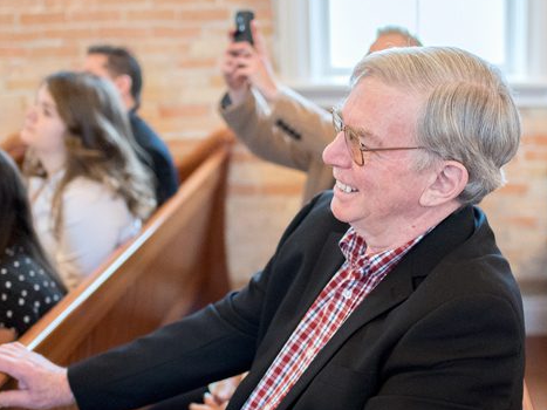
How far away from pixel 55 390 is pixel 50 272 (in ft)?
2.69

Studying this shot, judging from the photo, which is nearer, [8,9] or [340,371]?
[340,371]

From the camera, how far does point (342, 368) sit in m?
1.66

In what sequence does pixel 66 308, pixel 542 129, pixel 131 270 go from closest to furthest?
1. pixel 66 308
2. pixel 131 270
3. pixel 542 129

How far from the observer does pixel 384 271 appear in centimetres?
176

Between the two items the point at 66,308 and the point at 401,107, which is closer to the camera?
the point at 401,107

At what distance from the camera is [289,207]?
5.10 meters

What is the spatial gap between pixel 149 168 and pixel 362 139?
2.63 metres

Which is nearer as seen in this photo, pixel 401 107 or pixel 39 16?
pixel 401 107

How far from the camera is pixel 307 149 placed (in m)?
3.39

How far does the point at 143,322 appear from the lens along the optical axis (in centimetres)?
364

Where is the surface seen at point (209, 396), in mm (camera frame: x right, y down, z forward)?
(-157, 468, 2539)

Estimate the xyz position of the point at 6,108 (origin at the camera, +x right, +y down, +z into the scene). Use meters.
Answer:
(-1.30, -0.47, 5.22)

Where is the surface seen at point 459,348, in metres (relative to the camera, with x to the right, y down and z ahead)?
(0.28, 0.22, 1.55)

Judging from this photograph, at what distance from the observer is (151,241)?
3.43 m

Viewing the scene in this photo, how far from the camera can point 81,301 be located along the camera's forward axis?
8.56ft

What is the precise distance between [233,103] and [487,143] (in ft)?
6.32

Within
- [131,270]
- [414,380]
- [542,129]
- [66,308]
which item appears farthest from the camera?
[542,129]

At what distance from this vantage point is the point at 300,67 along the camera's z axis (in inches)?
192

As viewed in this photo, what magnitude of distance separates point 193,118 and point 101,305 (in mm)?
2354

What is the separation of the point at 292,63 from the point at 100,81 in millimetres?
1219

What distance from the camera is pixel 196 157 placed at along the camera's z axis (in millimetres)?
4960

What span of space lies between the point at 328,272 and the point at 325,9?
3.22 m
